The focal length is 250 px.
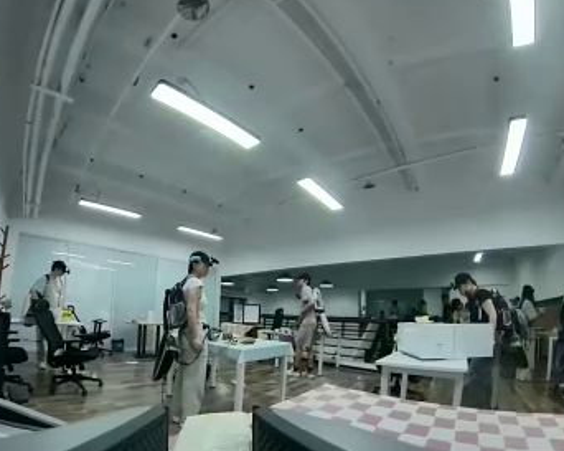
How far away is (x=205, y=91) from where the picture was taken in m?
2.865

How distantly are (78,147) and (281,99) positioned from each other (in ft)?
10.476

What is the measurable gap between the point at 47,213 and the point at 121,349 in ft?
10.618

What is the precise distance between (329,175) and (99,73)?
12.636 ft

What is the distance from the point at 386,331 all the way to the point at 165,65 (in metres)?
5.226

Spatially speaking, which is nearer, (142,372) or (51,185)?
(142,372)

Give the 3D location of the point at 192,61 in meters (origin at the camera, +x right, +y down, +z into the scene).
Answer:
(-0.841, -1.794, 2.465)

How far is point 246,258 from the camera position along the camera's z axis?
6.038 m

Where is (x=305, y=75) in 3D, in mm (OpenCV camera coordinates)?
(319, -1654, 2768)

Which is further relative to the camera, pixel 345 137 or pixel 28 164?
pixel 345 137

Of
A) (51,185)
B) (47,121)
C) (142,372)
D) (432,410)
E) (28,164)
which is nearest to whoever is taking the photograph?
(432,410)

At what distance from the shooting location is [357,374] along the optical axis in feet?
12.716

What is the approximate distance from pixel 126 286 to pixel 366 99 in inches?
204.72

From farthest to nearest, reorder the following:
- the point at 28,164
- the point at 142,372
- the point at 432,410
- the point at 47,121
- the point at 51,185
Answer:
1. the point at 51,185
2. the point at 142,372
3. the point at 28,164
4. the point at 47,121
5. the point at 432,410

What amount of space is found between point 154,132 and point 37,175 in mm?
1805

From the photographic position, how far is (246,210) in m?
6.005

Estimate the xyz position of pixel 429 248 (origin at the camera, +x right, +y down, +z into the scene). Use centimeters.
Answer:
(252.6, 29.1, 423.1)

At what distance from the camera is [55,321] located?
2028 millimetres

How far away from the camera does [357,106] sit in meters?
2.981

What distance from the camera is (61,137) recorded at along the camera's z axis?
2977mm

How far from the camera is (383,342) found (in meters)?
4.362

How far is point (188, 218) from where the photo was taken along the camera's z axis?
19.915 ft

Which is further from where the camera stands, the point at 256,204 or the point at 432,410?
the point at 256,204
